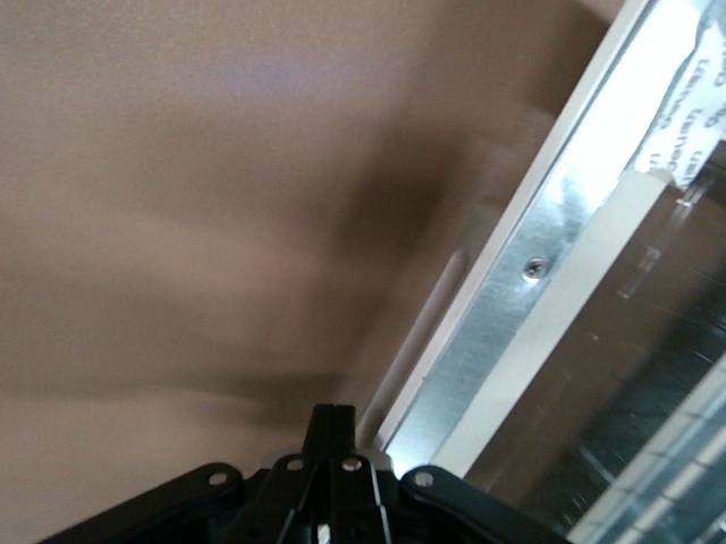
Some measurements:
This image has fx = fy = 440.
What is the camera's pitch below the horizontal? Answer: about 61°
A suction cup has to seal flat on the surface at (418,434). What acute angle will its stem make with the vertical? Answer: about 2°
